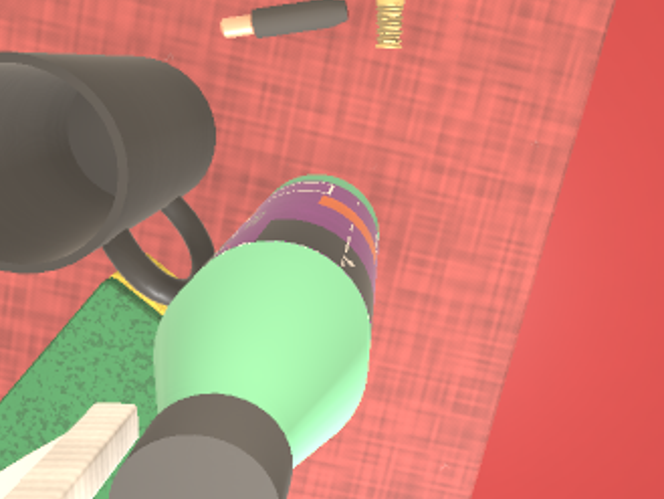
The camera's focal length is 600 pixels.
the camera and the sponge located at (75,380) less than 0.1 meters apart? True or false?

false

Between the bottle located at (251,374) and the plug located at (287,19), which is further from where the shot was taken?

It's the plug.

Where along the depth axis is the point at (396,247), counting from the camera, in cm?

Somewhere near 27.7 centimeters.

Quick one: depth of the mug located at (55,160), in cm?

Its depth is about 26.1 centimeters.

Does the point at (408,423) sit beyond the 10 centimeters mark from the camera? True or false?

true

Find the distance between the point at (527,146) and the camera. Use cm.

Around 25.6 centimeters.

